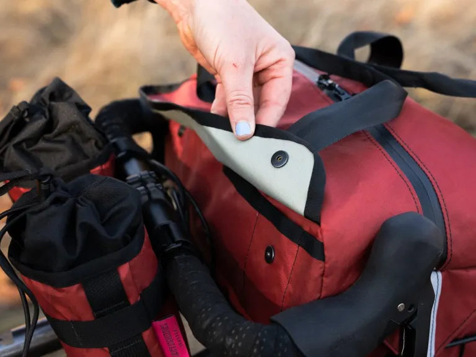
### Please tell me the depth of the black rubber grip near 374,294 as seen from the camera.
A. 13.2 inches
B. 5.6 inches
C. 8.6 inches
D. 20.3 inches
D.

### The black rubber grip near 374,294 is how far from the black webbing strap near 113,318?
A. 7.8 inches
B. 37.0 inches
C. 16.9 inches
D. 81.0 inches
A.

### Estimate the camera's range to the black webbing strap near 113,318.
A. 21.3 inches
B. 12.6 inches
A.

